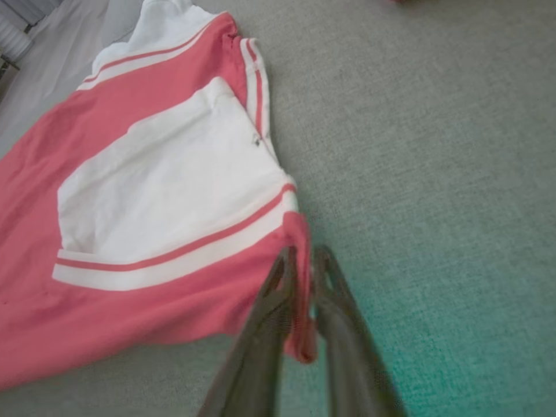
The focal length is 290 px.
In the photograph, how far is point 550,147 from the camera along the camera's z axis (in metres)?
0.10

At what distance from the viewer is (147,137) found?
0.596ft

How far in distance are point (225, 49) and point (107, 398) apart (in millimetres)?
219

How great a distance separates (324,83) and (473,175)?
0.09 meters

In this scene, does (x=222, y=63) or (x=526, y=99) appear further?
(x=222, y=63)

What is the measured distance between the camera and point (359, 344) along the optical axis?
0.06 meters

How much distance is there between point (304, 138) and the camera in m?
0.15

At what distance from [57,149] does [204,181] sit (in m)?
0.17

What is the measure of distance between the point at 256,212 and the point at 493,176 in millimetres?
101

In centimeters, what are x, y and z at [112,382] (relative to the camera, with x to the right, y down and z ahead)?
(-8.6, 9.0, 14.5)

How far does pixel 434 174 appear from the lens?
11.9cm

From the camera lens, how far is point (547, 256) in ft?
0.30

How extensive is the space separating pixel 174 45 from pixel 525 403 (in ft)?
0.95

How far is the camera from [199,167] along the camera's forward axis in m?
0.17

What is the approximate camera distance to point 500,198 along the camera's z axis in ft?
0.35

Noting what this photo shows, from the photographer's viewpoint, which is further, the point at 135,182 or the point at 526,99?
the point at 135,182

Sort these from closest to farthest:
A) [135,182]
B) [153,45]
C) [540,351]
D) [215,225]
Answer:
[540,351] < [215,225] < [135,182] < [153,45]

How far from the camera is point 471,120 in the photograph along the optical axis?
12.2 centimetres

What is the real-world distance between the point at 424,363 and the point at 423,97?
11.8cm

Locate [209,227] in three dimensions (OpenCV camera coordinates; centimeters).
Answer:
(-3.3, 0.9, 14.1)

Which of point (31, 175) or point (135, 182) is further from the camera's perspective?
point (31, 175)

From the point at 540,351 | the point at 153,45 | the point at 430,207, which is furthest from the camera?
the point at 153,45

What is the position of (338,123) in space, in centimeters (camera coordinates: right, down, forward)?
(3.1, -4.3, 14.8)
